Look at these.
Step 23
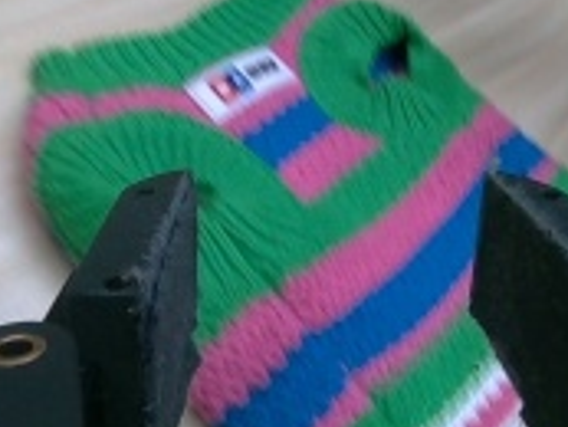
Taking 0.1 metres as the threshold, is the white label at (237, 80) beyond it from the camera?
Yes.

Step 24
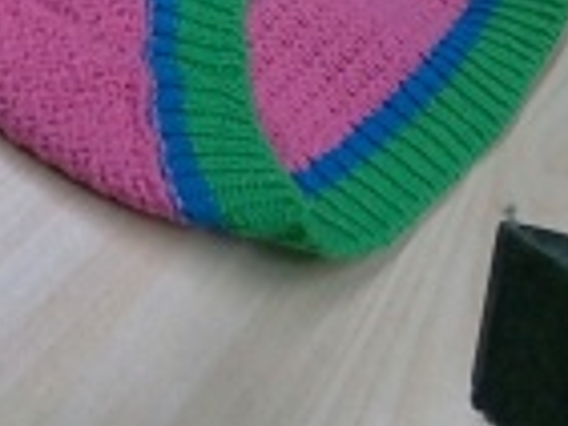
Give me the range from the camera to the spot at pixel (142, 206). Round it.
0.16 metres.

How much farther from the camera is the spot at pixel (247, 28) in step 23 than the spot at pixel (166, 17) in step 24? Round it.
0.04 metres.

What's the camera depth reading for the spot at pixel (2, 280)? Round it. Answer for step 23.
0.16 metres.

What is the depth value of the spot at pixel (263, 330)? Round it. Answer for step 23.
0.16 metres.

